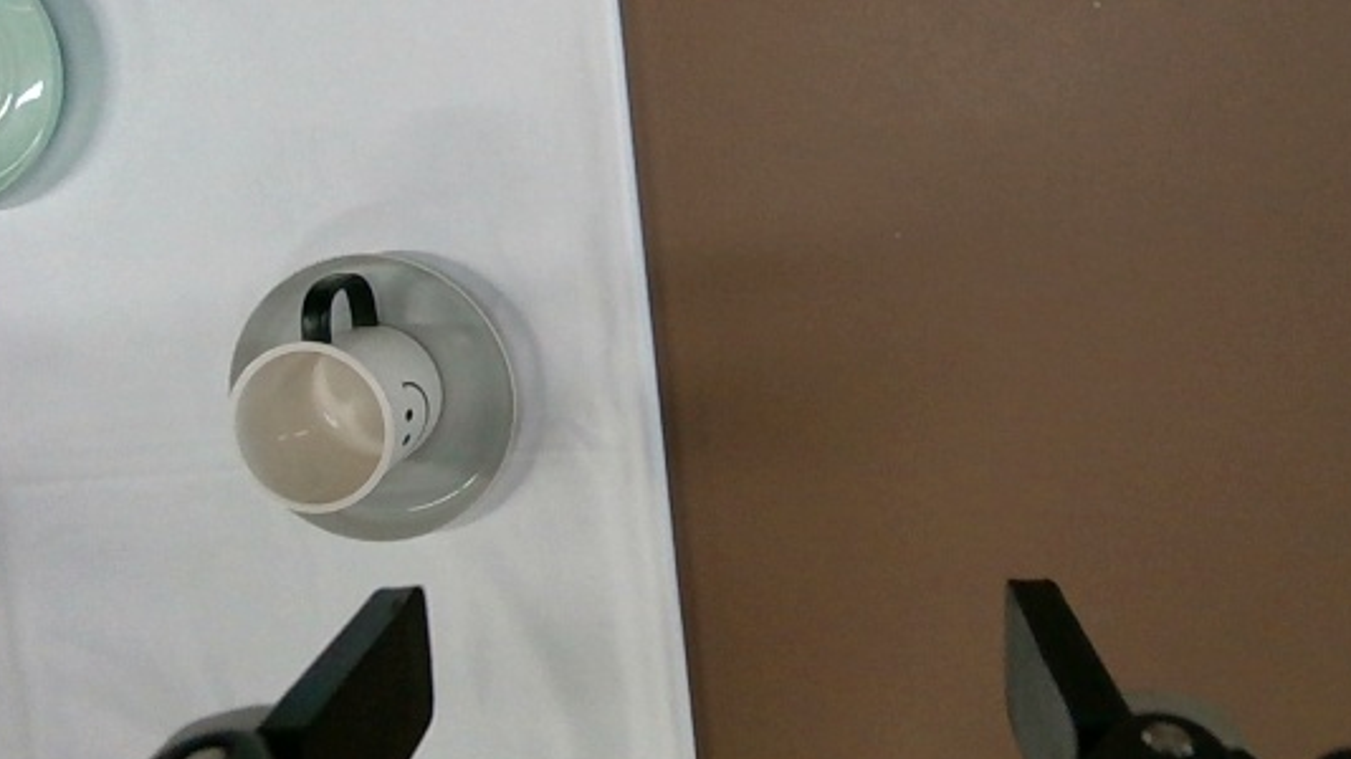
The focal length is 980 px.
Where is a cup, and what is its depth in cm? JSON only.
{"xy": [330, 411], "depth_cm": 58.4}
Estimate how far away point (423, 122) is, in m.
0.60
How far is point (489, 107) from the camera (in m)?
0.60
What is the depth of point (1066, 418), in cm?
59.2
